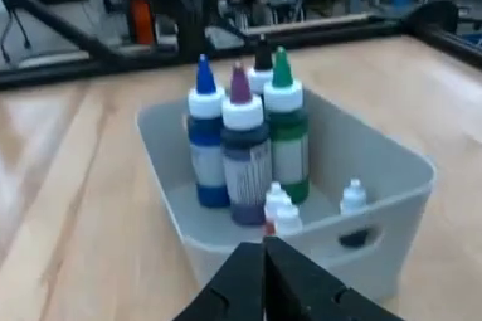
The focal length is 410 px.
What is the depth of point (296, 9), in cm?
213.6
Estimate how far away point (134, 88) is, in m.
0.610
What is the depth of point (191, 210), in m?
0.341
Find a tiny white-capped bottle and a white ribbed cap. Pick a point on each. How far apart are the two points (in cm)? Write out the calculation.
Tiny white-capped bottle: pixel (355, 199), depth ~ 26.3 cm
White ribbed cap: pixel (243, 116), depth ~ 26.9 cm
Gap across the image ~ 9.0 cm
Depth gap = 26.9 - 26.3 = 0.6 cm
Distance = sqrt(gap across the image**2 + depth gap**2) = sqrt(9.0**2 + 0.6**2) = 9.0 cm
